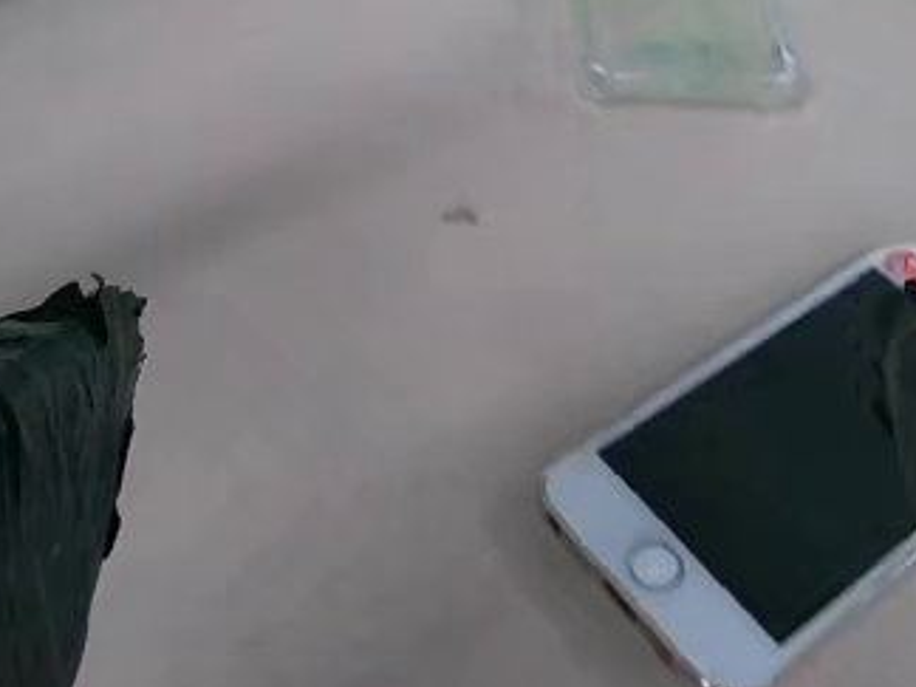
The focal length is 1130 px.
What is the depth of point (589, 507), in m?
0.208
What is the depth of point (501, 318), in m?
0.243
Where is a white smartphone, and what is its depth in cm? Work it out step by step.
Pixel: (736, 510)
Edges: (724, 350), (906, 569)
Apparent size = sqrt((906 - 724)^2 + (569 - 350)^2) = 285 px
Real size ≈ 5.3 cm
Depth = focal length * real size / apparent size = 1130 * 5.3 / 285 = 21.0 cm
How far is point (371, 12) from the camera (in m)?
0.313
